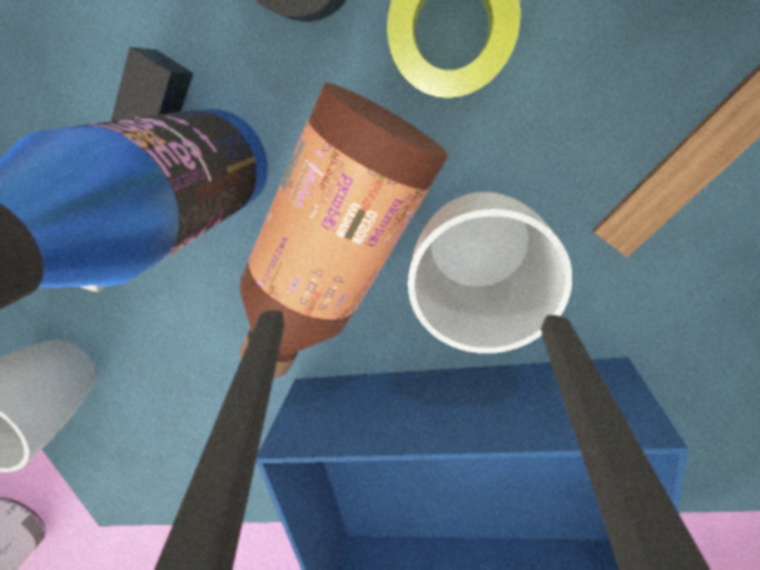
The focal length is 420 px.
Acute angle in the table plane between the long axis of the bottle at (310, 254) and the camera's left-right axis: 61°
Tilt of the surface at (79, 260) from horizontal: 65°
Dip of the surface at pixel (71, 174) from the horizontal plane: 65°
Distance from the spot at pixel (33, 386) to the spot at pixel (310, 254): 0.21 metres
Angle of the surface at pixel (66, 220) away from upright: 25°
